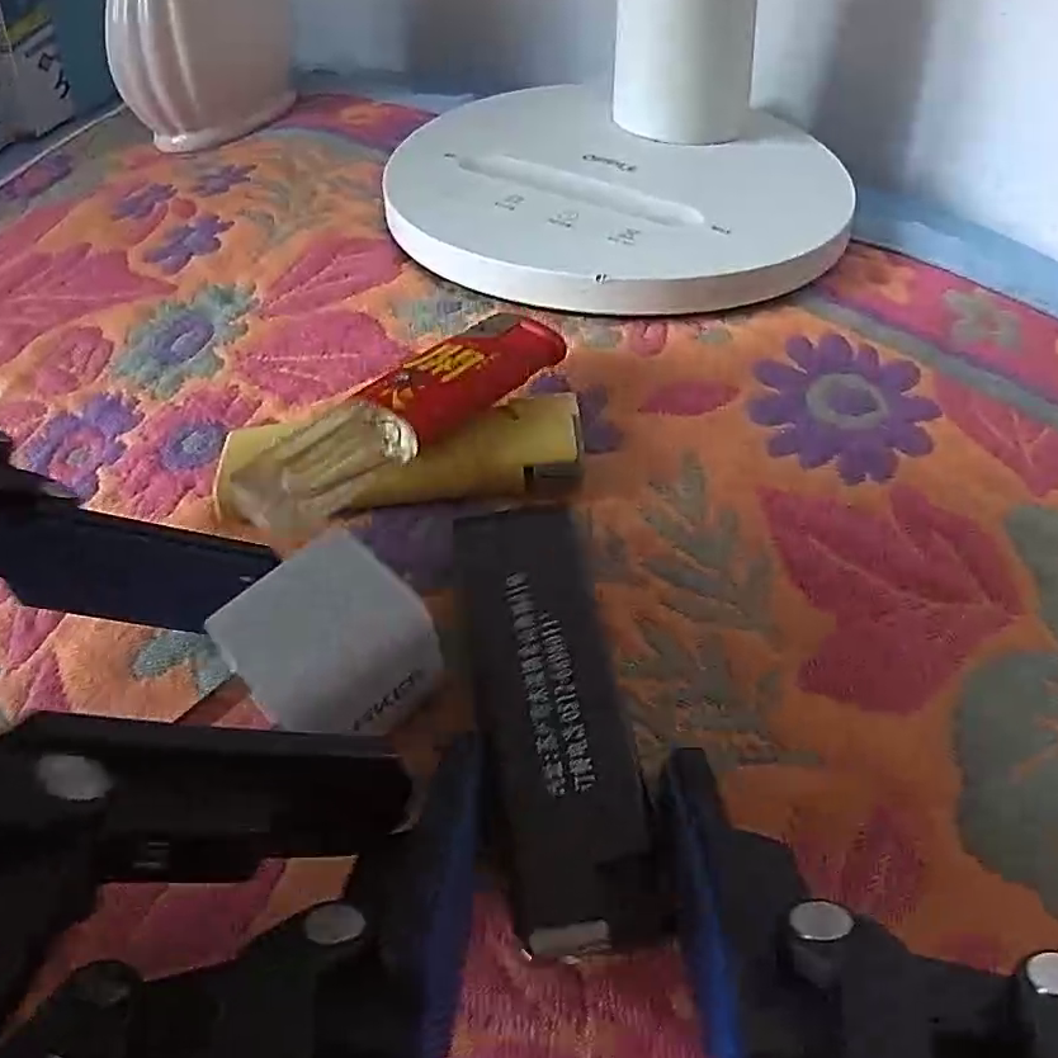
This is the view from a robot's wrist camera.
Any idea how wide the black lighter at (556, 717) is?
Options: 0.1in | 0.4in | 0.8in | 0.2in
0.8in
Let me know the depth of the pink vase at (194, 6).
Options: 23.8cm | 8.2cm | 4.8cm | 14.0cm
23.8cm
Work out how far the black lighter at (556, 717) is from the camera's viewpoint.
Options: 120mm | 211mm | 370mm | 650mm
120mm
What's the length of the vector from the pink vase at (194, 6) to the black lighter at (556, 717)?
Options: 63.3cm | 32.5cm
32.5cm
